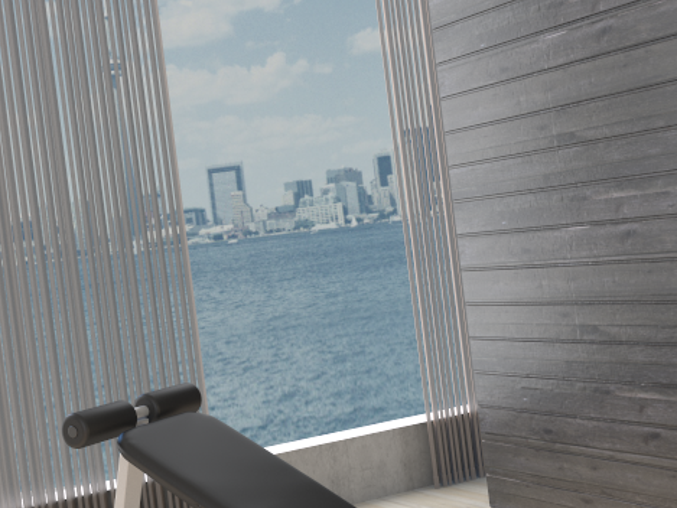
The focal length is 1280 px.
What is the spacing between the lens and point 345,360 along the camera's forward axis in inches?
1339

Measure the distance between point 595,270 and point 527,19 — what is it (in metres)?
0.86

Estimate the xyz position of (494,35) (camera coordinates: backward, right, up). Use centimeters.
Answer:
(-435, 53, 74)

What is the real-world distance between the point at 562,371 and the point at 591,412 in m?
0.18

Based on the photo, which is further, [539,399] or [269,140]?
[269,140]

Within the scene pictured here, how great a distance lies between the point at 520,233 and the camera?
14.3 ft

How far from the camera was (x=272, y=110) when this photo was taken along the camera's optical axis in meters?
33.9

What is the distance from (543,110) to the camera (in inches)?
164

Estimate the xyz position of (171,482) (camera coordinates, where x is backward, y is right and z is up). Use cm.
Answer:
(-284, -37, -51)

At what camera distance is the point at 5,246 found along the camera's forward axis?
4398 millimetres

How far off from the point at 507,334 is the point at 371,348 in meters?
29.6

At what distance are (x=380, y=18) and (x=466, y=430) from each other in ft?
5.61

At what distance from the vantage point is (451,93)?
15.2 ft

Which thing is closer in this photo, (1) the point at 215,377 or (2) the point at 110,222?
(2) the point at 110,222

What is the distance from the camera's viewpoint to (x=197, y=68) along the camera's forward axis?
33943 mm

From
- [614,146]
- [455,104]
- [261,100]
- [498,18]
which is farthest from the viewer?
[261,100]

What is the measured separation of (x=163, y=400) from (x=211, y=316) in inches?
1225

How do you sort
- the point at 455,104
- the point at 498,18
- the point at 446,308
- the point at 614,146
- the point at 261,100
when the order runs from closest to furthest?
the point at 614,146 → the point at 498,18 → the point at 455,104 → the point at 446,308 → the point at 261,100

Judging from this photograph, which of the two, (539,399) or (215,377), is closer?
(539,399)

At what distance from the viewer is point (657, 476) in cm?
388

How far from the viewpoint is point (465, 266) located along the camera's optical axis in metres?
4.67

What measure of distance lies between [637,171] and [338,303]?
99.2 feet

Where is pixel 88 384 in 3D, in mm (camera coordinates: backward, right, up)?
(-4498, -873, -457)
